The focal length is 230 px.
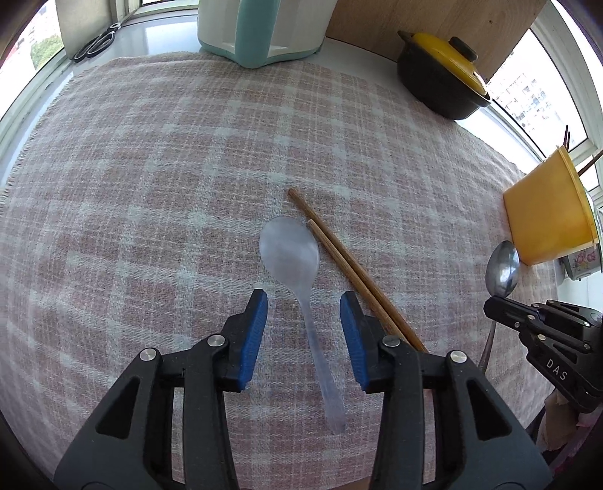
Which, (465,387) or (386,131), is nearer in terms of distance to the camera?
(465,387)

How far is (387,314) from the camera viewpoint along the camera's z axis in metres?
0.145

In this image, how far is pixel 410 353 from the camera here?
6.6 centimetres

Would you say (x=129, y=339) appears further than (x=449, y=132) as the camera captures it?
No

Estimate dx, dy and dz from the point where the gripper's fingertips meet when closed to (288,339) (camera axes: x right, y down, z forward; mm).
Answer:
(-8, 26, 0)

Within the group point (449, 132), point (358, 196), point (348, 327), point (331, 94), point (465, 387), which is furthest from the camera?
point (449, 132)

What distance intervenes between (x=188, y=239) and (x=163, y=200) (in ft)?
0.116

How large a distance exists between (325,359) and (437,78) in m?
0.344

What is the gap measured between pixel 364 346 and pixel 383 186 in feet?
0.481

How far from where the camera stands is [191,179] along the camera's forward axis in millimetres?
147

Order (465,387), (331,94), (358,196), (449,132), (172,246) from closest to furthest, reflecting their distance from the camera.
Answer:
(465,387), (172,246), (358,196), (331,94), (449,132)

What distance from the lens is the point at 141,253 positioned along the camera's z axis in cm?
12.2

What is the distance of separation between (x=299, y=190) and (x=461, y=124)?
0.336 meters

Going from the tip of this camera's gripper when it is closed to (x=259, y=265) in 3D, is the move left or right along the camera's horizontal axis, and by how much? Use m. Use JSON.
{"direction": "left", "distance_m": 0.026}

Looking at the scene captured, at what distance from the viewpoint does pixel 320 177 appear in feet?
0.567

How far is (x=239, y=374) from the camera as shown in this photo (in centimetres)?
6.5

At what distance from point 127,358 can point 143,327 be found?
0.026 metres

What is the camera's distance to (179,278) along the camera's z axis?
124mm

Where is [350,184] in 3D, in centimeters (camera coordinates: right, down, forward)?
(3.8, -4.2, 17.8)

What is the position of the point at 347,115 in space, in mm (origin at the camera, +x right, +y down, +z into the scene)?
(45, -122, 207)

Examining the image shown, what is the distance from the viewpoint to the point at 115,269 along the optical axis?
0.114 m

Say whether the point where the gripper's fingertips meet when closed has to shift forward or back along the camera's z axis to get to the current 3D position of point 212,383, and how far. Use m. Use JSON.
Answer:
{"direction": "back", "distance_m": 0.074}

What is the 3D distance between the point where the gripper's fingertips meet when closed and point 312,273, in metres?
0.022

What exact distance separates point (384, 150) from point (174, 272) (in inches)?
7.99

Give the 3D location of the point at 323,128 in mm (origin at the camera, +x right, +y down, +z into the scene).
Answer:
(20, -98, 192)

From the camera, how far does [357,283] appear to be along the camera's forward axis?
149mm

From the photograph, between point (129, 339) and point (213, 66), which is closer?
point (129, 339)
